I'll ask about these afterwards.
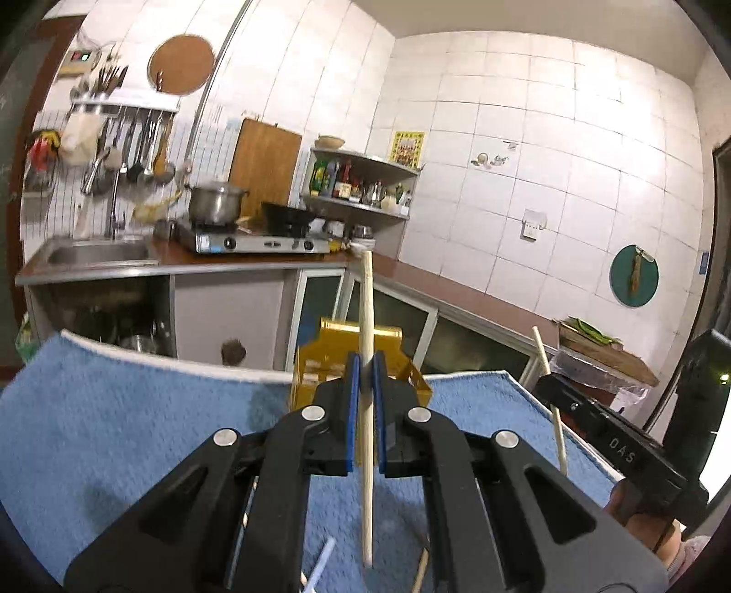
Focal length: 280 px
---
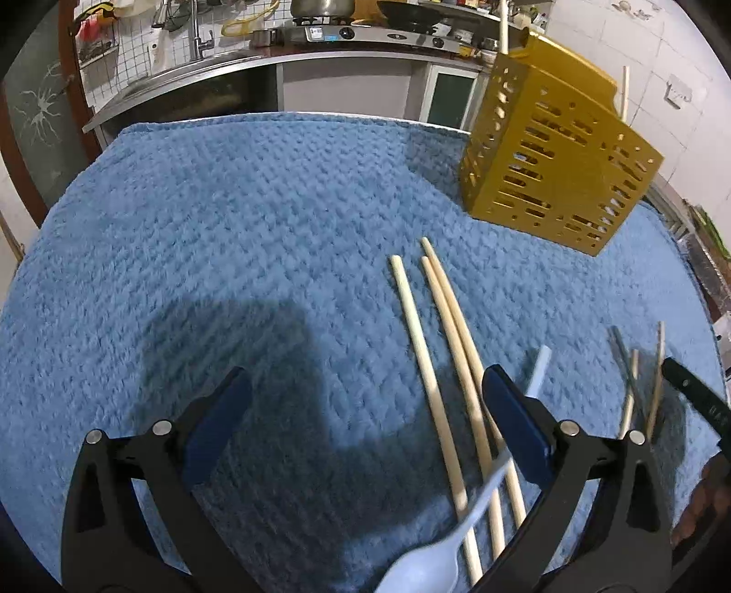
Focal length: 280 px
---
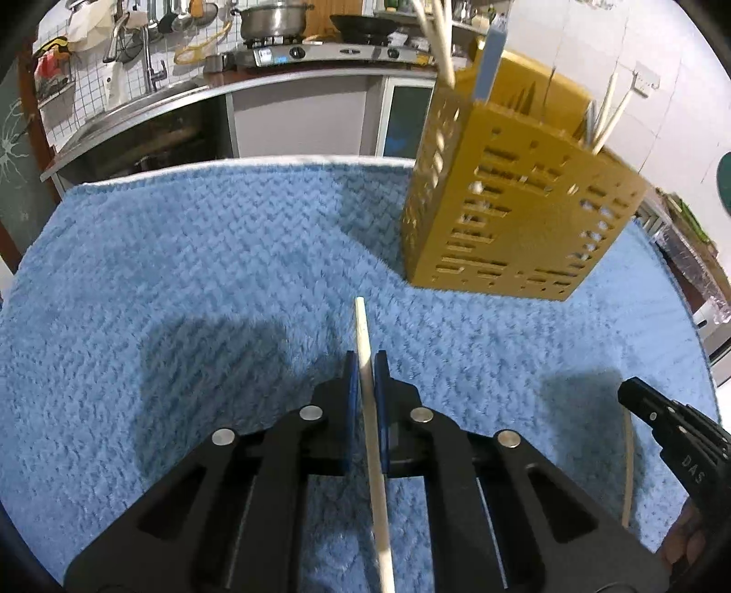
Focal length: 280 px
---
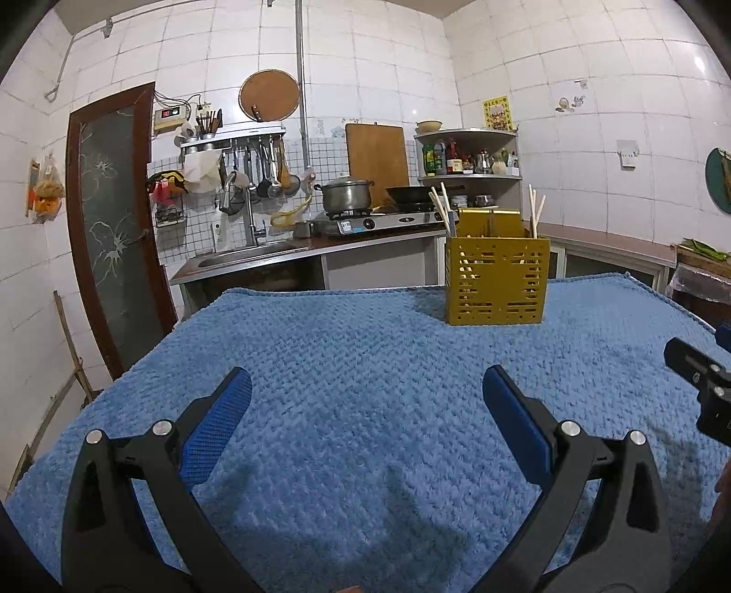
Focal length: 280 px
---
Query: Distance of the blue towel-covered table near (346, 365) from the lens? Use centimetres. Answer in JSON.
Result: {"estimate_cm": 31.8}
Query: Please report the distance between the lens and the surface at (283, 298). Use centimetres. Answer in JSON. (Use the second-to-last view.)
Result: {"estimate_cm": 17.3}
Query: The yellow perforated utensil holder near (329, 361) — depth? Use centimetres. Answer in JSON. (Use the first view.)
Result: {"estimate_cm": 33.4}
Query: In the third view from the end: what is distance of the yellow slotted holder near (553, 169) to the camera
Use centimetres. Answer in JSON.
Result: {"estimate_cm": 15.4}
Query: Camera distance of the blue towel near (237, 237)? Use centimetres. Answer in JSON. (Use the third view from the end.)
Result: {"estimate_cm": 16.7}
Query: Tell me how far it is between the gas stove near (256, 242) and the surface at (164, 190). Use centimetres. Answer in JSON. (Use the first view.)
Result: {"estimate_cm": 61.0}
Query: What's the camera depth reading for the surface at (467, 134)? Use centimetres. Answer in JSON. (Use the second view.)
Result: {"estimate_cm": 28.8}
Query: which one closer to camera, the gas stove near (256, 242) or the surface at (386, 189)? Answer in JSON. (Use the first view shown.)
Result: {"estimate": "gas stove near (256, 242)"}
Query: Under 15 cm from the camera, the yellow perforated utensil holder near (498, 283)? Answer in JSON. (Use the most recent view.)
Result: {"estimate": false}
